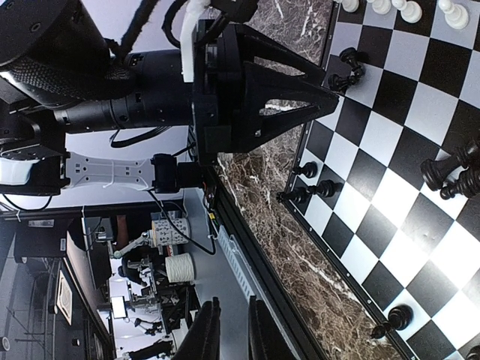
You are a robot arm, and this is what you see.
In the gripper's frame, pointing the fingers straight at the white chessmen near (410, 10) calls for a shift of 0.114 m to the right and 0.137 m up.
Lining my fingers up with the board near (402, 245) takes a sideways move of 0.118 m to the right.
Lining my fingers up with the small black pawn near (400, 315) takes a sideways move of 0.119 m to the right.
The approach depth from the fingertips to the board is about 0.054 m.
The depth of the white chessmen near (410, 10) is 0.113 m.
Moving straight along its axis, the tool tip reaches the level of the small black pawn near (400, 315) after 0.022 m.
